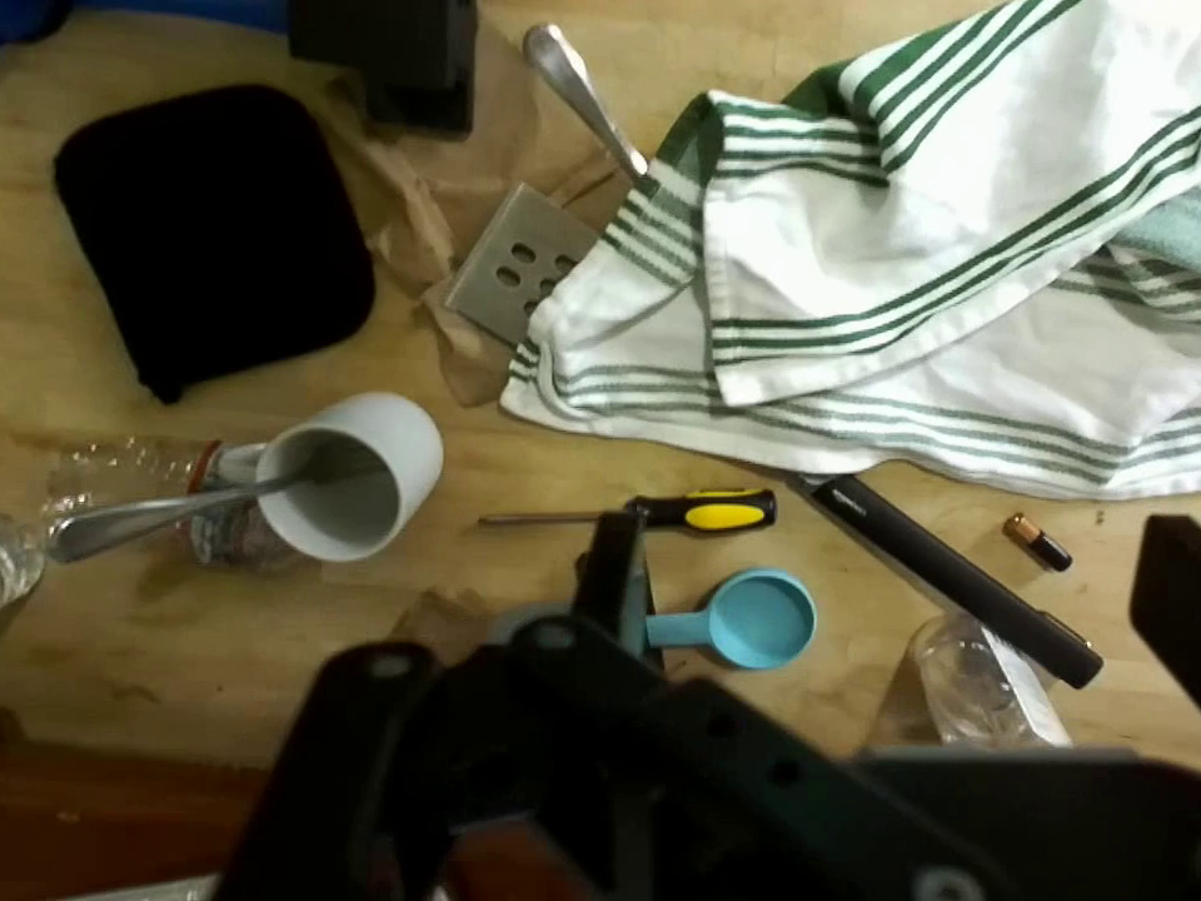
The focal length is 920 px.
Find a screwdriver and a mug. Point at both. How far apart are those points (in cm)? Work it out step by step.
Screwdriver: pixel (709, 511), depth: about 57.7 cm
Mug: pixel (337, 521), depth: about 53.6 cm
Offset in the image plane: about 21.7 cm
Depth offset = 57.7 - 53.6 = 4.1 cm
Total distance = sqrt(offset in the image plane^2 + depth offset^2) = sqrt(21.7^2 + 4.1^2) = 22.1 cm
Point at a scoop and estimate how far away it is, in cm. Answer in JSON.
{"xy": [753, 623], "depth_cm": 61.1}
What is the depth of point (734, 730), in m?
0.090
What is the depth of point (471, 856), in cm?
54.2
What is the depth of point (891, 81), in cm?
48.0
